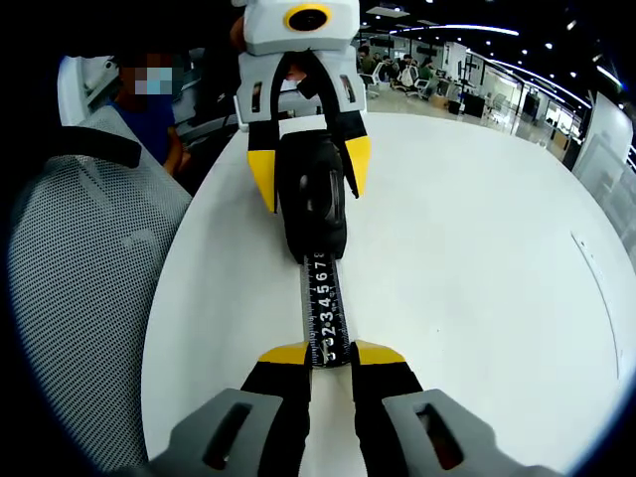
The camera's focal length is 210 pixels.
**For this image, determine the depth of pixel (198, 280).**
16.2 centimeters.

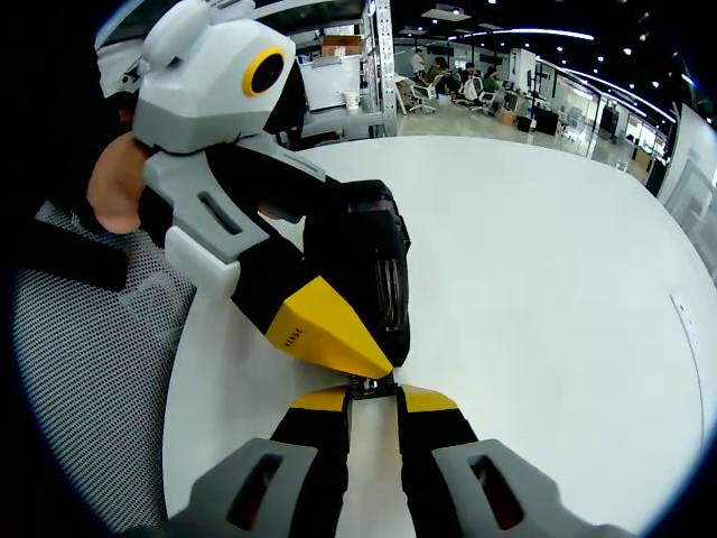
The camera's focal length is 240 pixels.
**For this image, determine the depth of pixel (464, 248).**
19.0 centimeters.

